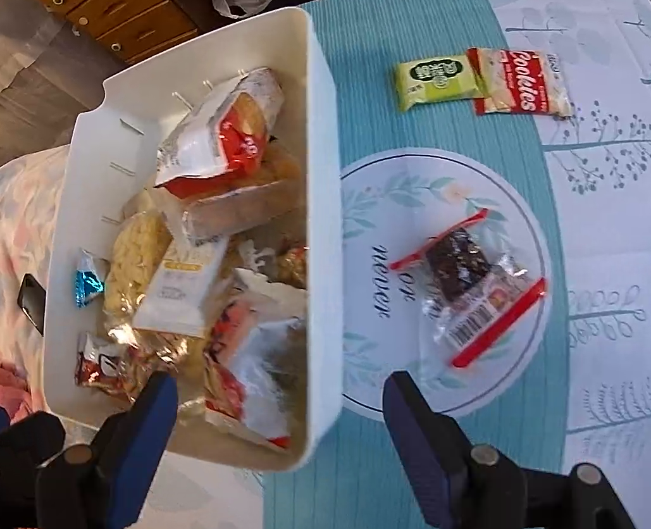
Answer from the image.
**Distance of pixel (156, 293) from the lens? (Unit: centimeters)**
23.8

**Please tell me the depth of pixel (548, 300) as seen from the camera. (Unit: centimeters)**
22.6

**Tell me if pixel (204, 319) is nearer to the camera than 10 cm.**
no

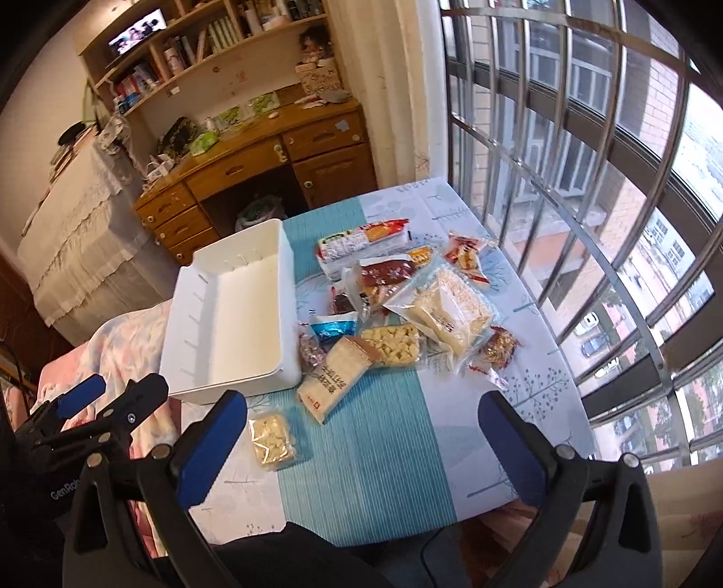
**Distance of pixel (506, 363) from the lens? (Unit: centimeters)**
33.7

**Please tell me the depth of pixel (523, 117) as seen from the camera. (Unit: centimeters)**
42.3

**Tell me if pixel (210, 318) is nearer to the camera than 20 cm.**
no

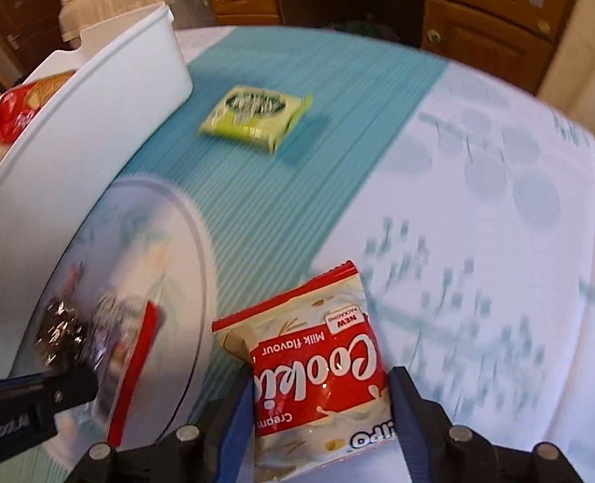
**Distance of pixel (401, 387) from the lens? (Unit: centimeters)**
8.8

**Please tell me the depth of pixel (556, 115) as seen from the camera. (Unit: centimeters)**
15.7

**Tell me if pixel (475, 314) is nearer to the camera than 5.2 cm.**
no

